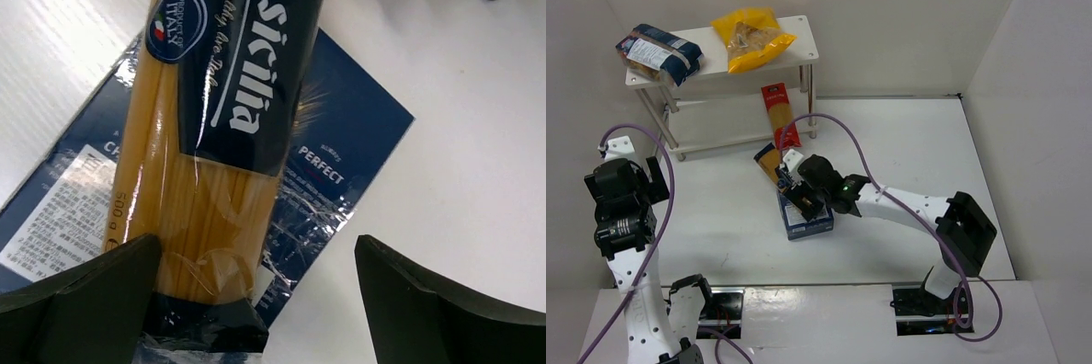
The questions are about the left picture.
The amber spaghetti pack seen at (213, 153) lies ahead of the gripper tips, along the gripper axis, by 1 inch.
The straight-line distance between the gripper tips and the dark blue box seen at (340, 157) is 3 inches.
To center on the amber spaghetti pack seen at (213, 153), the arm must translate left.
